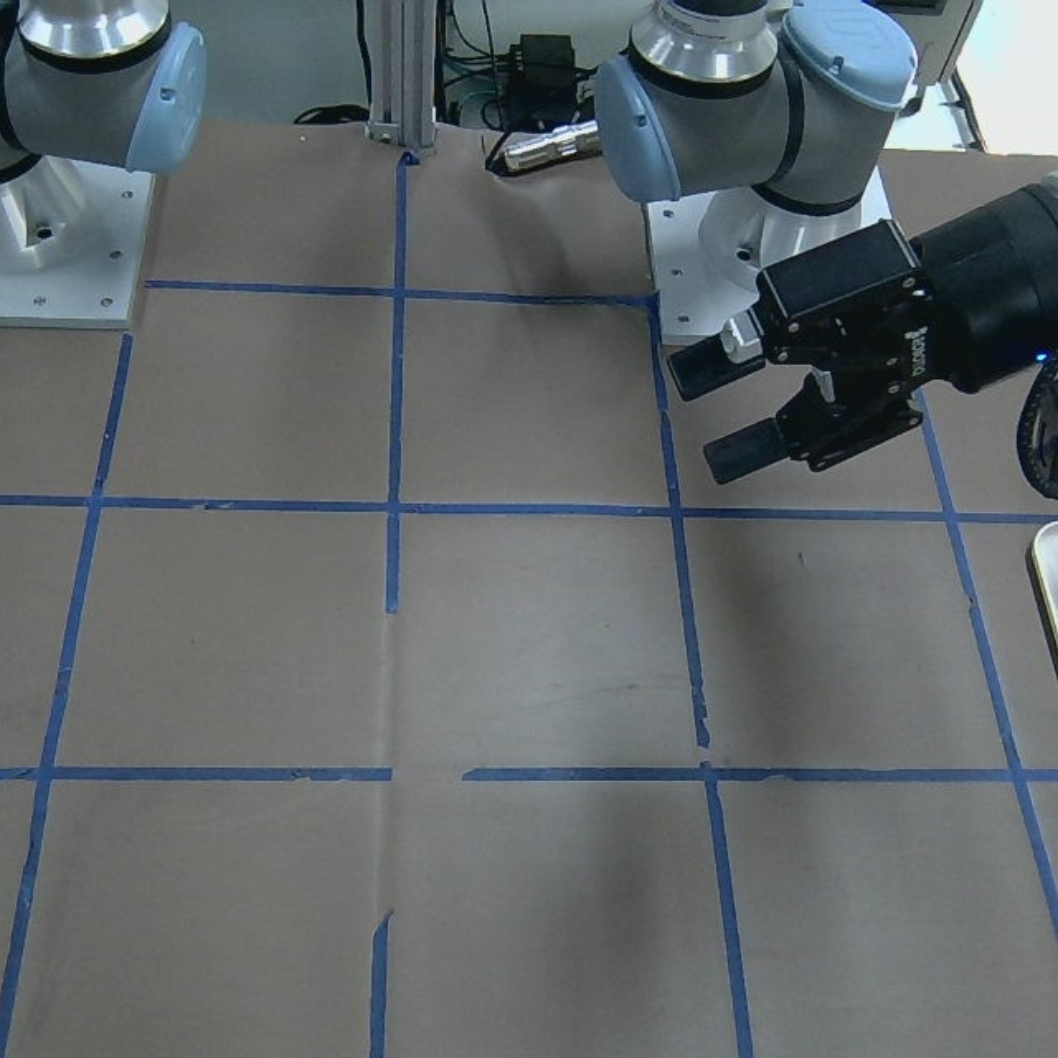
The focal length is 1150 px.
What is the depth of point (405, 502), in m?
0.973
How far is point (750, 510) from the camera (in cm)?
98.8
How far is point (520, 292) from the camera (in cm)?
109.9
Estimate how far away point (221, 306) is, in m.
1.080
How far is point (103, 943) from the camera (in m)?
0.784
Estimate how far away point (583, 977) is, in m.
0.787
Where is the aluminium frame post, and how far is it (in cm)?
(403, 33), 109.1 cm
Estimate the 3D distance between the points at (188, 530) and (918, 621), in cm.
60.4
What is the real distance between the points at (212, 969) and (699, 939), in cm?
33.5
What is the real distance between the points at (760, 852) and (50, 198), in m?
0.834
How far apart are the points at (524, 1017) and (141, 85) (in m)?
0.751
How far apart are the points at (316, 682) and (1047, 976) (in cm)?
56.6
